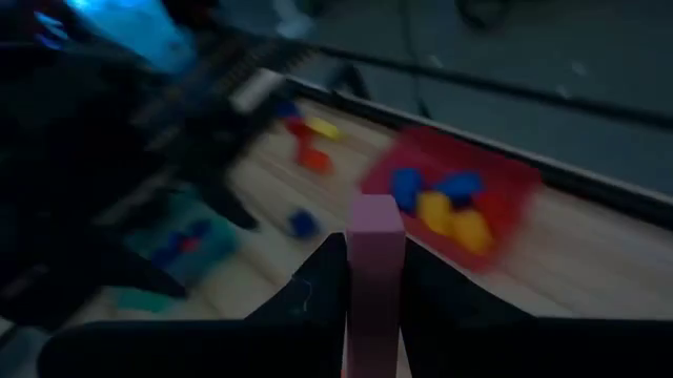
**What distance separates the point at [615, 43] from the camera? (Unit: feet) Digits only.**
5

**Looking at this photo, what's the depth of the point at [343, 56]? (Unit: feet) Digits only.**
8

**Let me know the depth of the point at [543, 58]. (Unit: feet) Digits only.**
6

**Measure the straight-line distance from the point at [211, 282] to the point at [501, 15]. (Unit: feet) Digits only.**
7

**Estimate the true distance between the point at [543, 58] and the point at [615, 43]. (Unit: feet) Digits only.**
1

